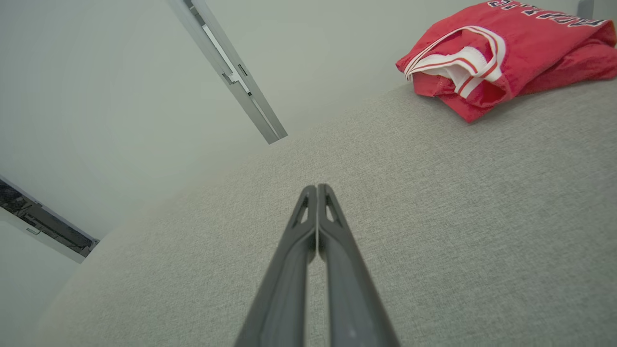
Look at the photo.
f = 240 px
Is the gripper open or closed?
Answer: The gripper is closed, with its tips together.
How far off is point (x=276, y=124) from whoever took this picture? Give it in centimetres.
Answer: 80.9 cm.
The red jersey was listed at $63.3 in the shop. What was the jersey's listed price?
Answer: The jersey was listed at $63.3.
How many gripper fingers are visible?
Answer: Two fingers
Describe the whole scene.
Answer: A grey gripper points out over a speckled, light grey surface. A crumpled red garment with white trim and lettering lies at the upper right. Pale panels and grey metal strips stand in the background.
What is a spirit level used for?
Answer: A spirit level is used to check whether a surface is level or upright.
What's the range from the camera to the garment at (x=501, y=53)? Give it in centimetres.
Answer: 23.4 cm.
